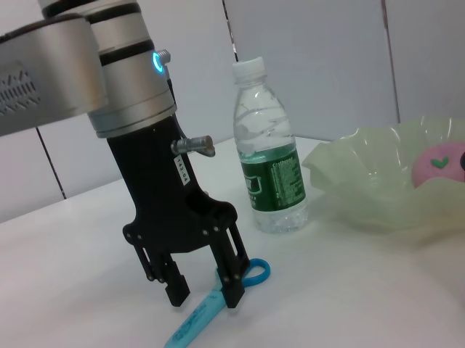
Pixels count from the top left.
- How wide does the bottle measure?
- 60 mm
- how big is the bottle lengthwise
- 175 mm
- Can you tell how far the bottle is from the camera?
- 425 mm
